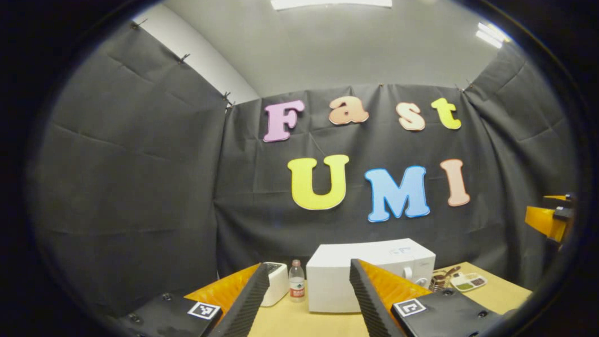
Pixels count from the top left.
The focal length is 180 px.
[request] What is the depth value of pixel (402, 80)?
Options: 2.1 m | 1.3 m
[reply] 2.1 m
[request] Please report the distance between the lens and pixel (254, 193).
Options: 1.9 m | 1.1 m
[reply] 1.1 m
[request] Which is closer to the camera if you compare pixel (323, 63) and pixel (346, 87)?
Options: pixel (346, 87) | pixel (323, 63)
[reply] pixel (346, 87)
[request] Which is nearest the camera out of pixel (317, 117) and pixel (206, 239)?
Options: pixel (317, 117) | pixel (206, 239)
[reply] pixel (206, 239)
[request] If you stretched a string from pixel (254, 193) straight to pixel (323, 63), how long would it be?
Options: 19.2 m | 2.3 m | 4.7 m | 9.5 m
[reply] 2.3 m
[request] Pixel (317, 117) to pixel (206, 239), how far?
Options: 1.2 m | 0.7 m | 0.4 m
[reply] 1.2 m
[request] Pixel (398, 124) is how far from the camera?
Options: 1.0 m | 1.9 m | 0.6 m
[reply] 1.0 m
